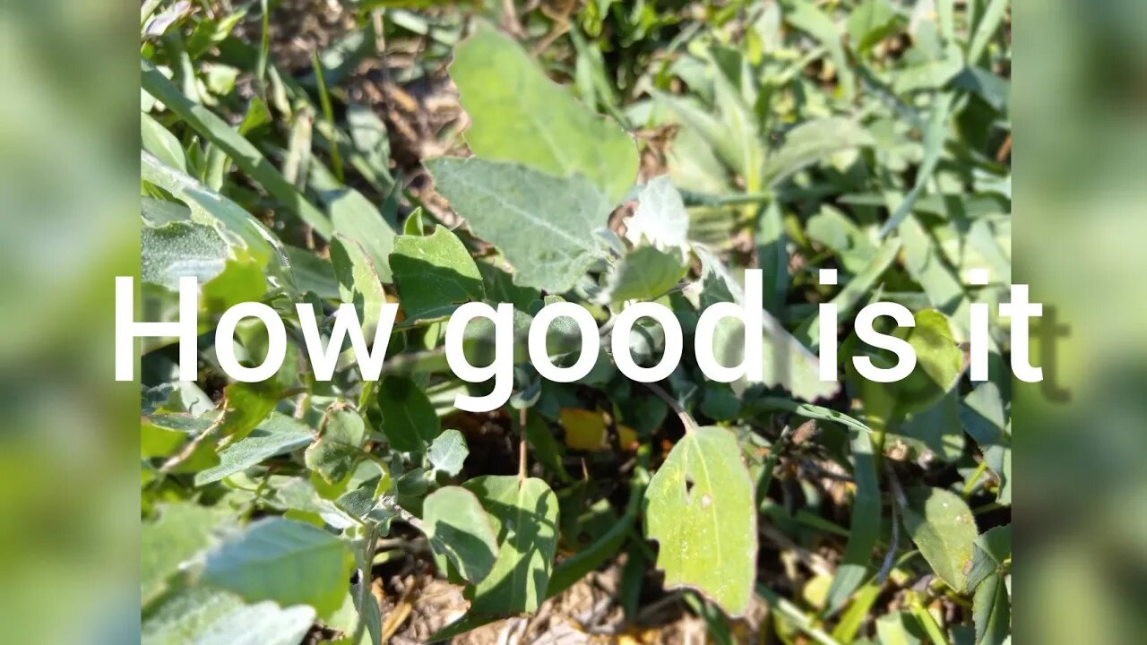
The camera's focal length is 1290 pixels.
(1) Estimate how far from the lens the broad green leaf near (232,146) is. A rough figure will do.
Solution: 349 mm
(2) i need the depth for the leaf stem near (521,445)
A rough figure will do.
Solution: 335 mm
